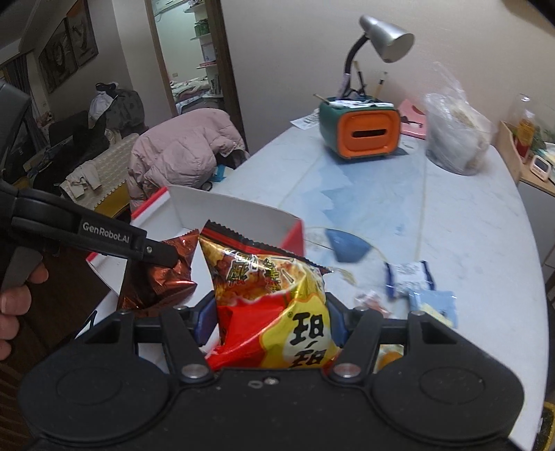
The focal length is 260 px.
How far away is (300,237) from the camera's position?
1.149ft

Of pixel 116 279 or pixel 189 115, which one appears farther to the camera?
pixel 189 115

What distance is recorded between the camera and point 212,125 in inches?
42.59

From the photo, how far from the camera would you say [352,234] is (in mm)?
456

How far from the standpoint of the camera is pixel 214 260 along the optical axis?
5.11 inches

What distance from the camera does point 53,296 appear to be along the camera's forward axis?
4.322 ft

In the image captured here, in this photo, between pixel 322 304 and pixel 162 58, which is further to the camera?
pixel 162 58

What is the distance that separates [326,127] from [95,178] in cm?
155.0

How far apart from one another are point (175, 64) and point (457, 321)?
395.7cm

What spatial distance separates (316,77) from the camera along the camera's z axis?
3.165 ft

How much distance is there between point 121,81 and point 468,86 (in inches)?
87.99

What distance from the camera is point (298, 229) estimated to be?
336mm

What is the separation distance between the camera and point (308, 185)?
581mm

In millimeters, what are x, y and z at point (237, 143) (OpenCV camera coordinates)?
(-157, -427, 1136)

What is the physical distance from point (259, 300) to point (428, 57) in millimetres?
1064

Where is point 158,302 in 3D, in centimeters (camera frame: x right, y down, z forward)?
(-9.7, 5.6, 20.0)

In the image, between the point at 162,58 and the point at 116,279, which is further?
the point at 162,58
